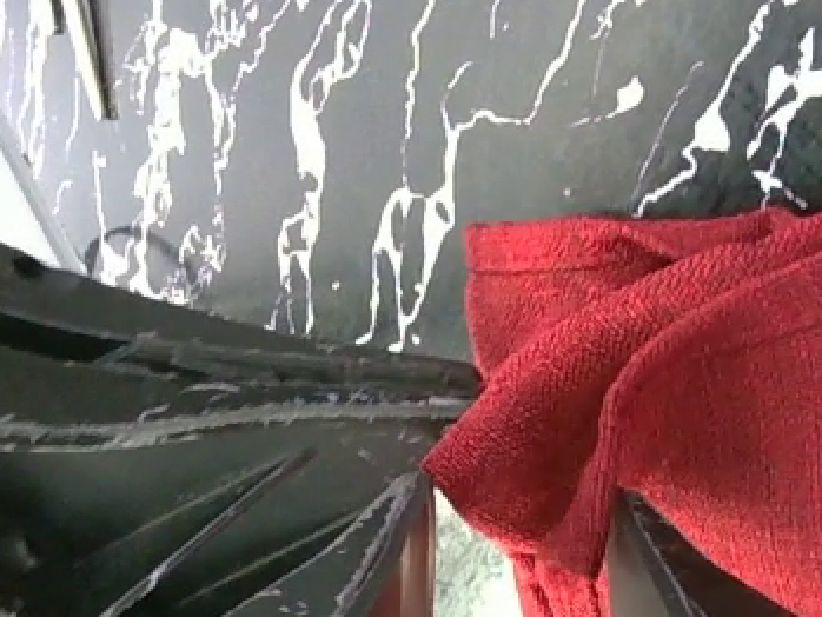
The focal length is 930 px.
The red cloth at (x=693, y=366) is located 3.7 cm from the end effector's fingertips.
